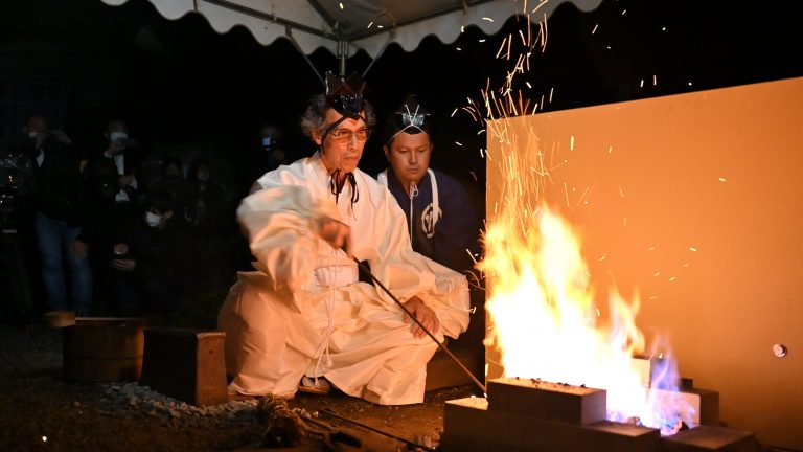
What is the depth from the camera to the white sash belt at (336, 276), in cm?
509.0
